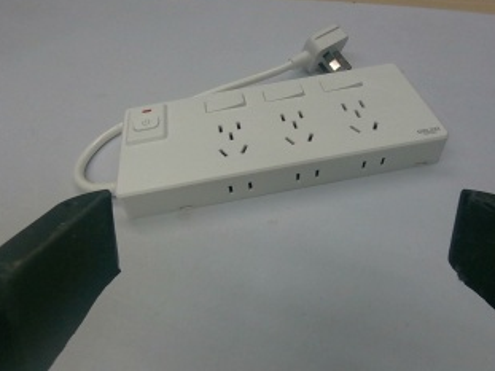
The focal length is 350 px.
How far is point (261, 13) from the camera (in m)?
0.398
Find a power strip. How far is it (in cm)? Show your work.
Position in the image: (236, 144)
Edge pixels: (119, 165), (430, 111)
Size in the image = sqrt((430 - 119)^2 + (165 - 111)^2) = 316 px
Actual size: about 21.1 cm
Distance = focal length * actual size / size in the image = 350 * 21.1 / 316 = 23.4 cm
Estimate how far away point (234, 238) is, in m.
0.212
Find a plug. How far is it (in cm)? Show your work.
Position in the image: (323, 46)
Edge pixels: (302, 51), (342, 47)
Size in the image = sqrt((342 - 302)^2 + (51 - 47)^2) = 40 px
Actual size: about 3.5 cm
Distance = focal length * actual size / size in the image = 350 * 3.5 / 40 = 30.6 cm
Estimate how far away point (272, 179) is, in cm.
22.1
